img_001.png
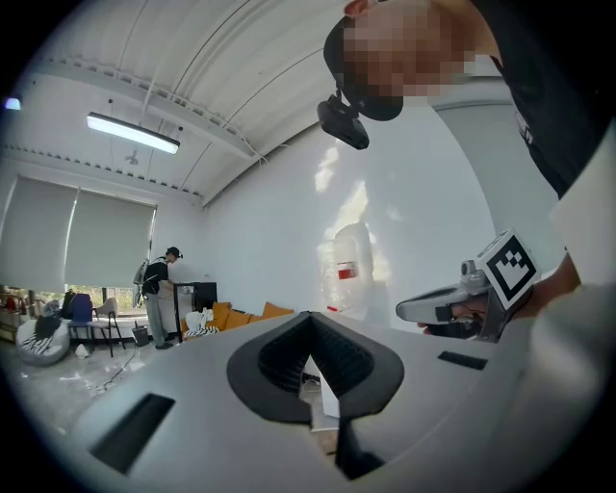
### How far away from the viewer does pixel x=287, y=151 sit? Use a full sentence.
The camera depth at pixel x=287, y=151 is 5.5 feet.

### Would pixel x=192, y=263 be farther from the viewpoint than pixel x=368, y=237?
yes

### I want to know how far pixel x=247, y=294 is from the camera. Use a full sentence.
The depth of pixel x=247, y=294 is 5.8 feet.

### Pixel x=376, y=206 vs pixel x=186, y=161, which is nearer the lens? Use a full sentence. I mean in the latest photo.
Of pixel x=376, y=206 and pixel x=186, y=161, the one in front from the camera's view is pixel x=376, y=206.

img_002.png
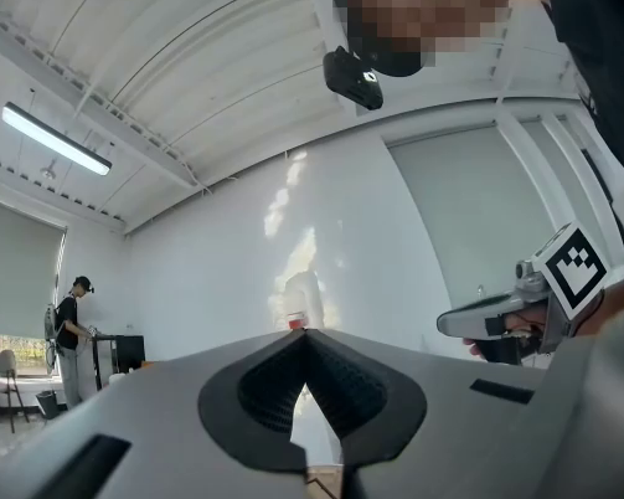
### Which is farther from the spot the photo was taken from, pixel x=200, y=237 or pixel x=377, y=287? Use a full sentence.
Of pixel x=200, y=237 and pixel x=377, y=287, the more remote from the camera is pixel x=200, y=237.

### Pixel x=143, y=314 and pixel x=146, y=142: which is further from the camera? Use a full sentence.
Checking pixel x=143, y=314 against pixel x=146, y=142, the farther from the camera turns out to be pixel x=143, y=314.

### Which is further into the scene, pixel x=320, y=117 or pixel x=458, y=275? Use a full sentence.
Checking pixel x=320, y=117 against pixel x=458, y=275, the farther from the camera turns out to be pixel x=320, y=117.

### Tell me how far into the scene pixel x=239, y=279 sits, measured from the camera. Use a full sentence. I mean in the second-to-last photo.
Pixel x=239, y=279 sits 6.2 feet from the camera.

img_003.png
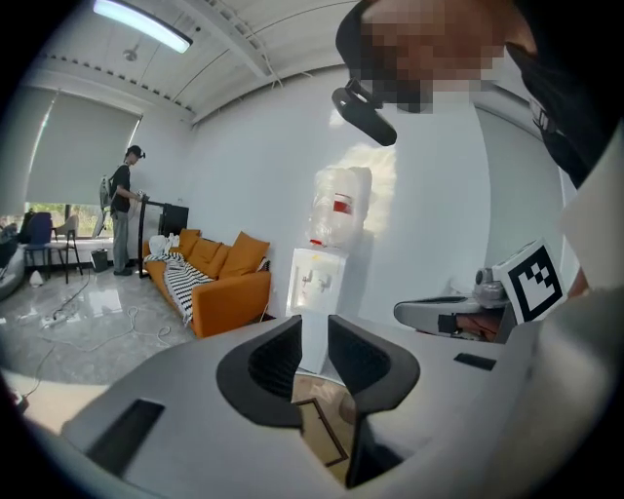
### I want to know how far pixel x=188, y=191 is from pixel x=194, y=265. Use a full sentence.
The distance separating pixel x=188, y=191 and pixel x=194, y=265 is roughly 4.9 feet.

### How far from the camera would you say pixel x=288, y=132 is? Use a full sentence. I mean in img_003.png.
Pixel x=288, y=132 has a depth from the camera of 4.0 feet.

